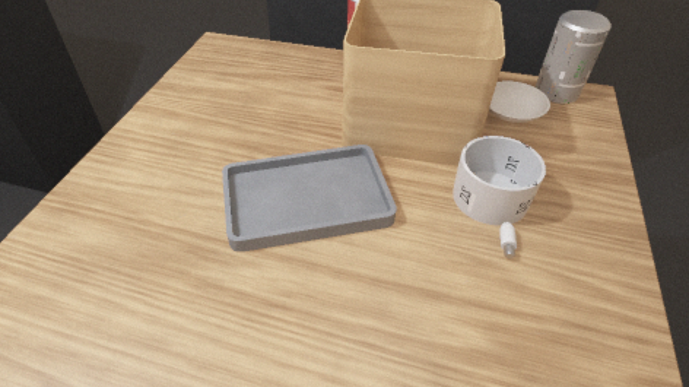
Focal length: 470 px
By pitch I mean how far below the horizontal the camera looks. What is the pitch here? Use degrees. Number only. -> 46
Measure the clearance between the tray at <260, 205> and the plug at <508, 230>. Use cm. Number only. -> 12
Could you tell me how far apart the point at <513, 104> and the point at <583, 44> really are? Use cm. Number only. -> 12
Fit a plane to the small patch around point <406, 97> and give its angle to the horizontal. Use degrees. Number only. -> 90
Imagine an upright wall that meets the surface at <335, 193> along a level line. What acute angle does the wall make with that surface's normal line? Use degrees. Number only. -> 0
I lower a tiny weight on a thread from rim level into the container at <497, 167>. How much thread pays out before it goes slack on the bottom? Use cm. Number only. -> 6
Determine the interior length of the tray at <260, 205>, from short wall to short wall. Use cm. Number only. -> 19
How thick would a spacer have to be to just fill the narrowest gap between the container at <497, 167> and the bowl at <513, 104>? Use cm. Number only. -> 10
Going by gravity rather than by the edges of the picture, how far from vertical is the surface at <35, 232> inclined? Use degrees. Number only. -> 90
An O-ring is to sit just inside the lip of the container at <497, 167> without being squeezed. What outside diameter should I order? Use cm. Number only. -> 9
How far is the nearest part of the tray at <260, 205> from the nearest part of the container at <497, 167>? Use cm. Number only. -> 8
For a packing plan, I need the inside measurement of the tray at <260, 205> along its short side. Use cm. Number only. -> 12
